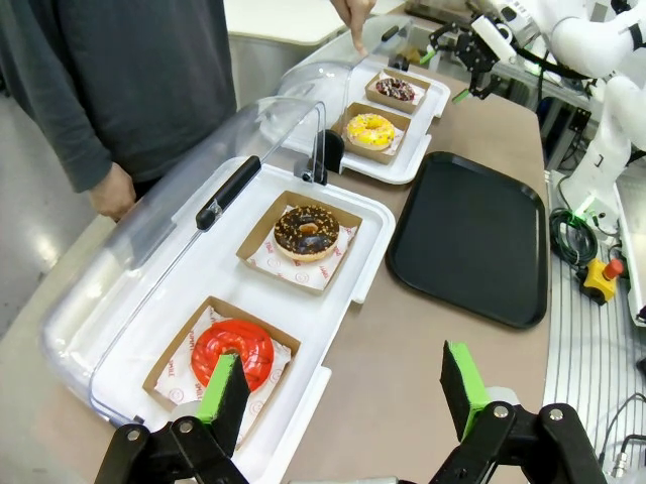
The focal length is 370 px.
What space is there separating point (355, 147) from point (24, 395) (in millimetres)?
696

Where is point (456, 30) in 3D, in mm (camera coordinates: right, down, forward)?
(238, -385, 540)

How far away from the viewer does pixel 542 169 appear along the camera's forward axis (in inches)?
28.11

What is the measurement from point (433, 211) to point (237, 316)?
36.9 cm

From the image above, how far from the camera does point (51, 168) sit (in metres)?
1.734

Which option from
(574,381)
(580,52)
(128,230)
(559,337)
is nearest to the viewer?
(128,230)

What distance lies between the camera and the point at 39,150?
1.612 m

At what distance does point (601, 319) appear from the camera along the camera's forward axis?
2.151 feet

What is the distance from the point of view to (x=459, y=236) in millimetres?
573

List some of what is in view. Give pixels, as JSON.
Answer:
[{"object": "red donut", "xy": [233, 348]}]

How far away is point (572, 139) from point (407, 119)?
1527mm

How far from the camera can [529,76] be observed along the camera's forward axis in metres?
1.113

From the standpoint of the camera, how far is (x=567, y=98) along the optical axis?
3.696 ft

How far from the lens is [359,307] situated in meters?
0.482

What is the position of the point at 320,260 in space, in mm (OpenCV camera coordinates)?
(-3, 18, 505)

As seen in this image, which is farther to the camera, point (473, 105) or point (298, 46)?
point (298, 46)

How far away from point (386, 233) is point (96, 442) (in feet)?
1.618

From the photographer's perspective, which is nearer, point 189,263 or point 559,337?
point 189,263
